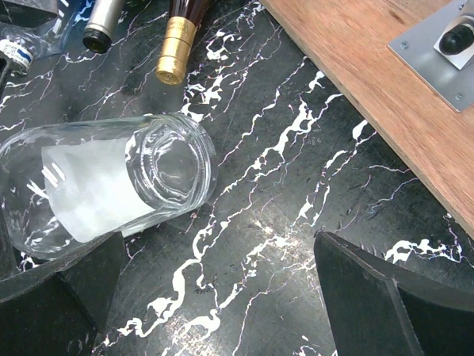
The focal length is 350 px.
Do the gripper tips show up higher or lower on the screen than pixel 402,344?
Higher
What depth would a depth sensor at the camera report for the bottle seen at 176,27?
About 0.346 meters
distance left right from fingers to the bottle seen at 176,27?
Left 0.041 meters
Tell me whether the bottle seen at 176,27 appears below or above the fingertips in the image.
Above
